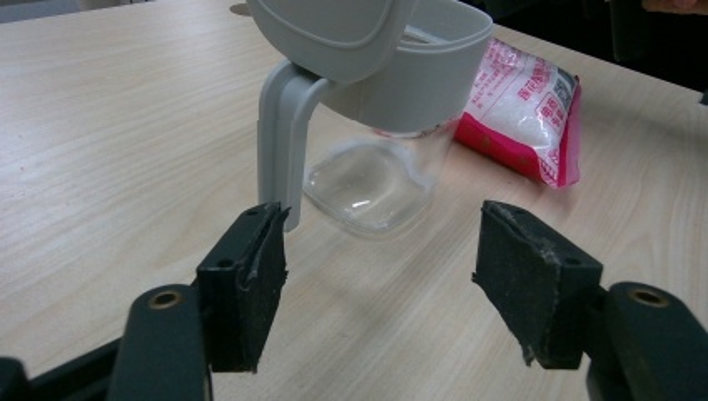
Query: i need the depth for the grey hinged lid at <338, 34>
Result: approx. 4.4 inches
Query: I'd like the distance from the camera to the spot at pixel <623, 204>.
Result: approx. 9.6 inches
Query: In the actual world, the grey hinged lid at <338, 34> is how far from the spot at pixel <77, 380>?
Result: approx. 4.1 inches
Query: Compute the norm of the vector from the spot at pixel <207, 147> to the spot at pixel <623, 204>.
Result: approx. 11.1 inches
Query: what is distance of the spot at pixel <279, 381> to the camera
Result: approx. 5.6 inches
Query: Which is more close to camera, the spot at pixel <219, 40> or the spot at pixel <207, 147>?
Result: the spot at pixel <207, 147>
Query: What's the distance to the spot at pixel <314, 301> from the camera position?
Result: approx. 6.6 inches
